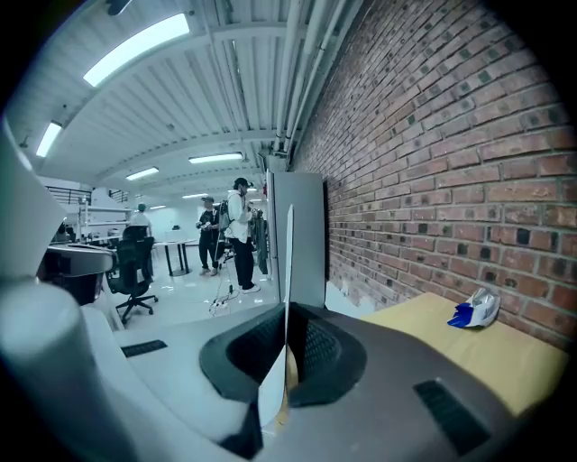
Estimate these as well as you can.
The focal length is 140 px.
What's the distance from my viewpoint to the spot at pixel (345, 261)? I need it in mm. 1088
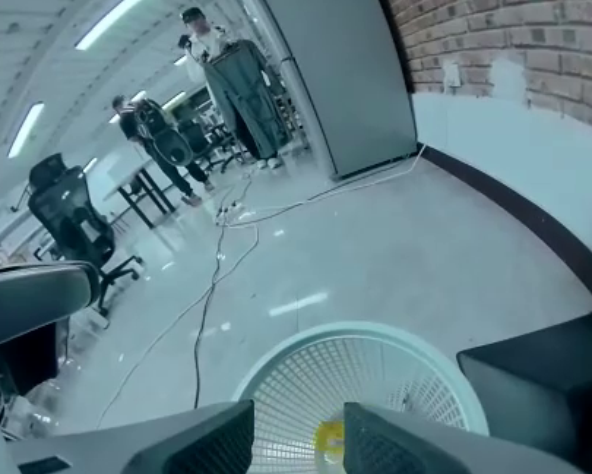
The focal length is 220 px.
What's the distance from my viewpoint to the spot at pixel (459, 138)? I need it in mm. 825
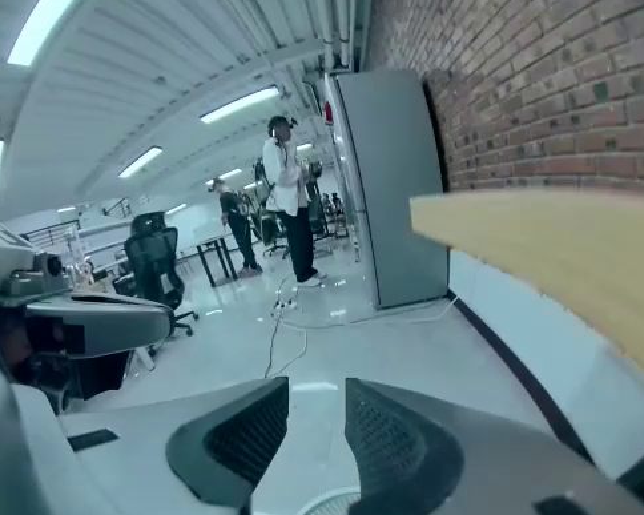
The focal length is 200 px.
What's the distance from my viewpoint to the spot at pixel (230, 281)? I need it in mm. 3012
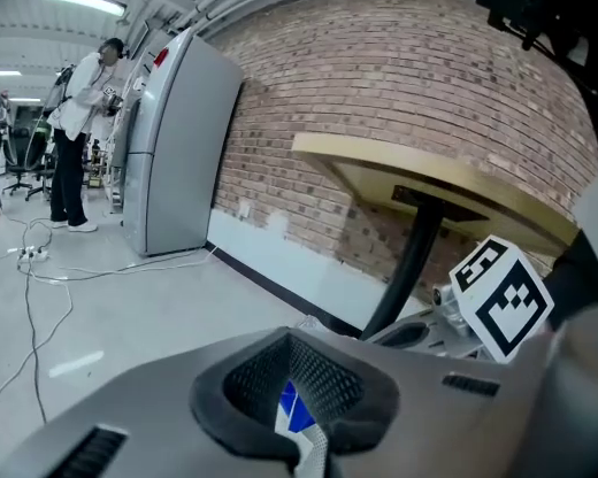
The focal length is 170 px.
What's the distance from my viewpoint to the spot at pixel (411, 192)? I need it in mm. 378
